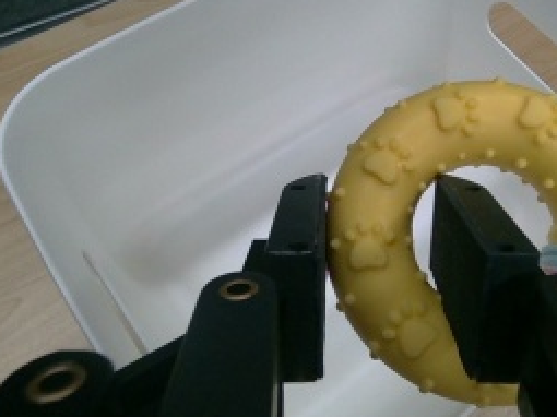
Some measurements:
Of the two, the surface at (315, 243) and the surface at (51, 81), which is closest to the camera? -> the surface at (315, 243)
Distance of the surface at (354, 223) relative to the surface at (315, 243)? -> approx. 1.0 cm
Is the camera closer to the surface at (354, 223) than to the surface at (416, 88)? -> yes
